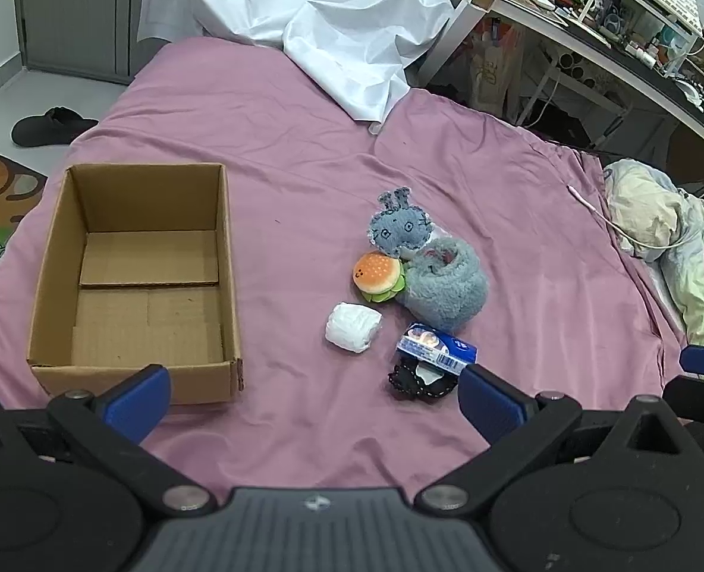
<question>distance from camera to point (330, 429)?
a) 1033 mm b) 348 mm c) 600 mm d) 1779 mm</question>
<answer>b) 348 mm</answer>
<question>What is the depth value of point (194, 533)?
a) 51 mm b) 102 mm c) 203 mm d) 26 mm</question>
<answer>a) 51 mm</answer>
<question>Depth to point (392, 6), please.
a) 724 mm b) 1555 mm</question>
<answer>a) 724 mm</answer>
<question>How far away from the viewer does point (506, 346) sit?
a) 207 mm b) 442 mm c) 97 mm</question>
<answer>b) 442 mm</answer>
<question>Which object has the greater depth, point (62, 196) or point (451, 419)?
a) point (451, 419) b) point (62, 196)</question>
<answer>a) point (451, 419)</answer>
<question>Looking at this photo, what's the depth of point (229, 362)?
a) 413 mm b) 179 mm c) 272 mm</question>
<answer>c) 272 mm</answer>
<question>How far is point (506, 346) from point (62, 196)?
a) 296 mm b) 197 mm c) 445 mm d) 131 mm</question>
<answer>c) 445 mm</answer>
